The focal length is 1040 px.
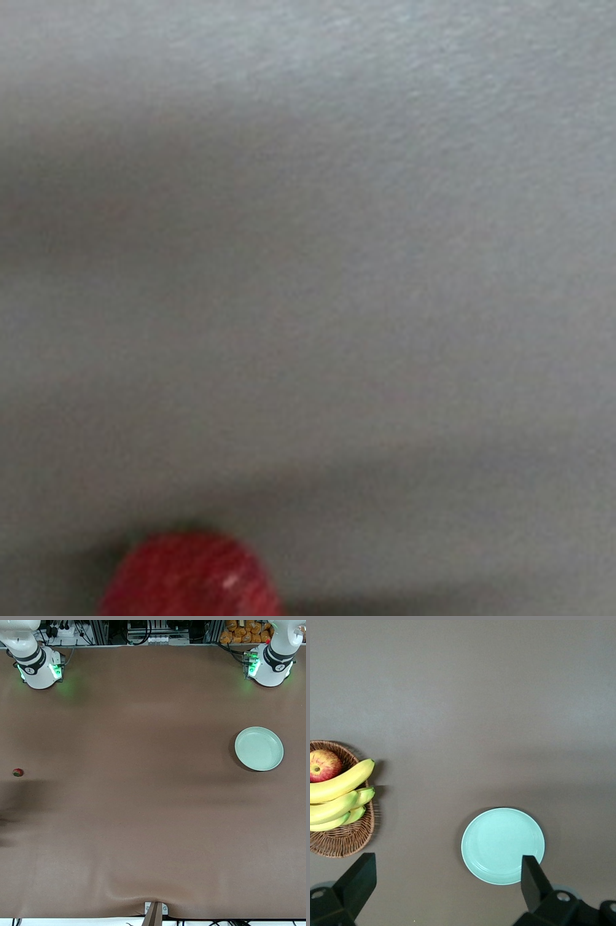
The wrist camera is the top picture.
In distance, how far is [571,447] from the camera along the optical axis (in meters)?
0.184

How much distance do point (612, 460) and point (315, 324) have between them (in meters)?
0.057

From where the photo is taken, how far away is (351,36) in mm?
168

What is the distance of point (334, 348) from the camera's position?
0.579 feet

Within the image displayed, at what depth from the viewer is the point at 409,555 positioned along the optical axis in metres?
0.185

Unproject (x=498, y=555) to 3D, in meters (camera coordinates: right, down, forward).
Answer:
(0.033, 0.044, 0.187)

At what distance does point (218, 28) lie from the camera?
6.53 inches

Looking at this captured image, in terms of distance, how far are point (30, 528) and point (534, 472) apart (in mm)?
88

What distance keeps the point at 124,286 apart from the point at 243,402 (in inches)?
1.10

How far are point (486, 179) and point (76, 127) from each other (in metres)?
0.067

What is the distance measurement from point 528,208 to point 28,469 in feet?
0.311

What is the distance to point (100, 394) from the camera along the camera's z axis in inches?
6.84

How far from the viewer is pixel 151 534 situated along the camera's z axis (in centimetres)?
18.1

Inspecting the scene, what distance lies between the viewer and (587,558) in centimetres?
18.8

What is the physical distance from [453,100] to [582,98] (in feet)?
0.069

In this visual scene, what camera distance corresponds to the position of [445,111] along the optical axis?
172mm

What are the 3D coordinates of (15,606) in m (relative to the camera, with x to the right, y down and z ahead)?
(-0.052, 0.053, 0.180)

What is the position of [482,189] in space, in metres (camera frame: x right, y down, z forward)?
(0.028, -0.019, 0.175)
